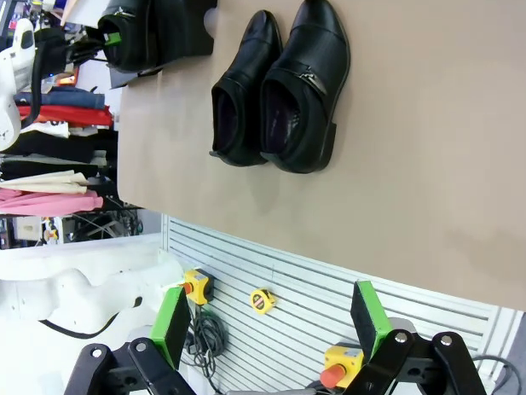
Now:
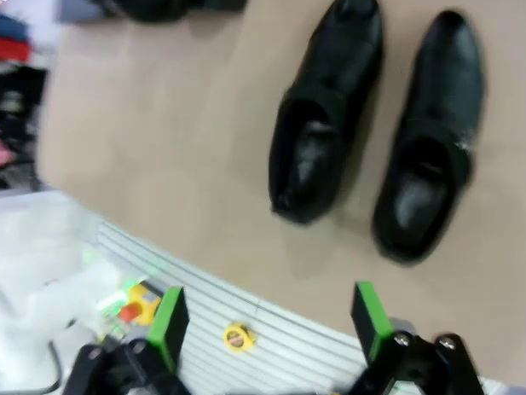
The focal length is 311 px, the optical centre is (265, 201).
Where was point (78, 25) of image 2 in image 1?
[132, 85]
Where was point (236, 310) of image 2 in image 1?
[259, 277]
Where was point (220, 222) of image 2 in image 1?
[218, 188]
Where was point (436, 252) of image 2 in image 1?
[344, 168]
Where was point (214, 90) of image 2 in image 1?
[206, 105]
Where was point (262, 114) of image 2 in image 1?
hidden
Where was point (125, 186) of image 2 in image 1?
[168, 183]
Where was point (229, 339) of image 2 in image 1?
[255, 302]
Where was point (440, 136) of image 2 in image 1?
[277, 75]
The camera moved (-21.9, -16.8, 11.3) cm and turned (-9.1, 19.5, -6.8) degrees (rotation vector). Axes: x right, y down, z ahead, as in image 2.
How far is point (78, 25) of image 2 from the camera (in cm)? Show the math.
Match in image 1: (132, 85)
Lens distortion: too large to triangulate
Estimated depth ≈ 52.0 cm
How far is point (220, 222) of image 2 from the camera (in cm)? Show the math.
Match in image 1: (218, 188)
Lens distortion: small
Corrected for the turn = (218, 188) rotated by (9.1, -19.5, 6.8) degrees = (102, 119)
Parallax in x = 102 - 220 = -118 px
Pixels from centre = 102 - 265 = -163 px
Depth = (focal length · move right - pixels from centre · move ahead) / parallax = (311 · (-21.9) - (-163) · 11.3) / (-118) = (-6810.9 - (-1841.9)) / (-118) = -4969 / (-118) = 42.1 cm
